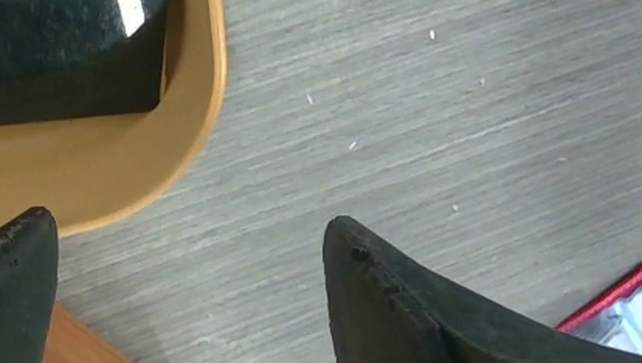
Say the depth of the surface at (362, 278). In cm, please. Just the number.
11.3
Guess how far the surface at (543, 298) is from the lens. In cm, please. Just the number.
30.3
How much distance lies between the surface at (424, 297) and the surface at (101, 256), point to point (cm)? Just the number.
13.8
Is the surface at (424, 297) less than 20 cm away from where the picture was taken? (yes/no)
Yes
